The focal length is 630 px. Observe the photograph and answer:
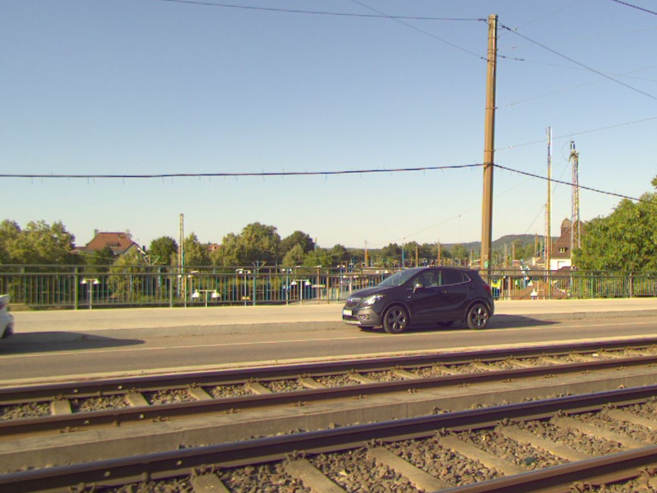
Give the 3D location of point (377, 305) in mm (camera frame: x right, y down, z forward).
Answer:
(1231, 1389, 15424)

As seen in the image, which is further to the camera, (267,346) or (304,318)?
(304,318)

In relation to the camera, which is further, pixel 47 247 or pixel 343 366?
pixel 47 247

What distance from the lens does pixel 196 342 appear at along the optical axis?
1267cm

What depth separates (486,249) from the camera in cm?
2529

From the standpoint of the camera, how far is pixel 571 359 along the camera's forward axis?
902 cm

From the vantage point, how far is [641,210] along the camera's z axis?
36662 millimetres

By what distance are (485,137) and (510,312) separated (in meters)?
8.60

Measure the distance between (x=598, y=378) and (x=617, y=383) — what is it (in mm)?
333

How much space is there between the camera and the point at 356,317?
1558 centimetres

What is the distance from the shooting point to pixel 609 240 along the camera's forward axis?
3545cm

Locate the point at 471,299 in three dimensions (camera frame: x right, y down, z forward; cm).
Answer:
(388, 137, 1665)

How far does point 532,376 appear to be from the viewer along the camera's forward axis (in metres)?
7.62

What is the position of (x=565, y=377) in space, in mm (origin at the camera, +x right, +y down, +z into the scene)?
(2638, 1398, 6728)

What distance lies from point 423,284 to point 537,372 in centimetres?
826

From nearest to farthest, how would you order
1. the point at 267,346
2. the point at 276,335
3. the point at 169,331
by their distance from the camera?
the point at 267,346 < the point at 276,335 < the point at 169,331

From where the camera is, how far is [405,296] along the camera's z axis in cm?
1570

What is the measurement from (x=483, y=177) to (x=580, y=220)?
1732cm

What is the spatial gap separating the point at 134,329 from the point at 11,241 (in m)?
78.5

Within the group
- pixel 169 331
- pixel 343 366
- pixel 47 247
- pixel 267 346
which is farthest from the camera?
pixel 47 247

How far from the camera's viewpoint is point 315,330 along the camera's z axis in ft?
49.6

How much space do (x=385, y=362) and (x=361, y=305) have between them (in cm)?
687
